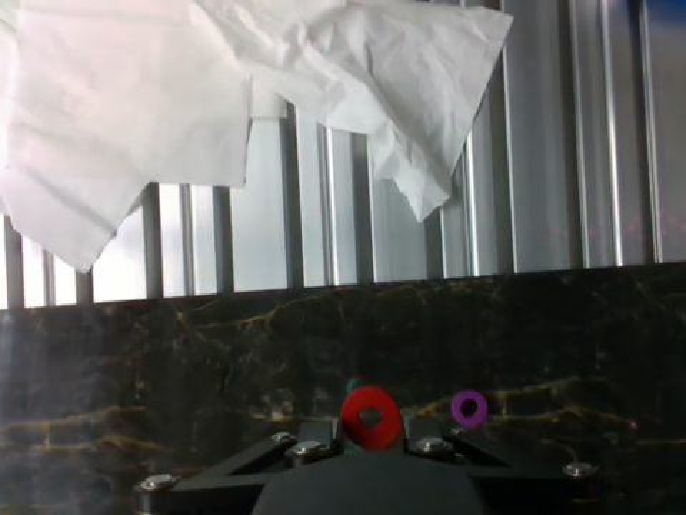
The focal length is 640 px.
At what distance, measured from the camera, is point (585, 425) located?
13.74 inches

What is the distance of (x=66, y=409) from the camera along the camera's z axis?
372 mm

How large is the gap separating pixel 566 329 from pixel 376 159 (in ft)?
0.462

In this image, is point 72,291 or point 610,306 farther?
point 72,291

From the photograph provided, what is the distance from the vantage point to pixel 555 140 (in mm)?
354

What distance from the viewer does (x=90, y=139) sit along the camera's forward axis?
36.9cm

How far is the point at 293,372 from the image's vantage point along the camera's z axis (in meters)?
0.363

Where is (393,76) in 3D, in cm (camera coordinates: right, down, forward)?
(2.8, -10.1, 35.7)

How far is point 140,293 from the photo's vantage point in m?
0.371

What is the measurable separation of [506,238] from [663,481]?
0.157 m

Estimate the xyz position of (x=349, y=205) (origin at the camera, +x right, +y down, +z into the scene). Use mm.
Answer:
(4, -29, 362)

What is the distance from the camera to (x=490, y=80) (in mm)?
358

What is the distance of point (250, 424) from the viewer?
364 millimetres

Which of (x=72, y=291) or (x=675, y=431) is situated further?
(x=72, y=291)

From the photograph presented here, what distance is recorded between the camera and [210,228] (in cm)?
36.8

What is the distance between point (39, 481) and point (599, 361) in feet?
1.043

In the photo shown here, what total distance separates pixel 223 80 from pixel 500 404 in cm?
23.7

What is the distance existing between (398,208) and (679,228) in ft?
0.512

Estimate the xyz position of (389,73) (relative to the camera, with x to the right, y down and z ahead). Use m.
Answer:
(0.026, -0.102, 0.357)

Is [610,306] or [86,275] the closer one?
[610,306]

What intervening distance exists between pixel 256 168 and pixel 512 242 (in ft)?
0.491
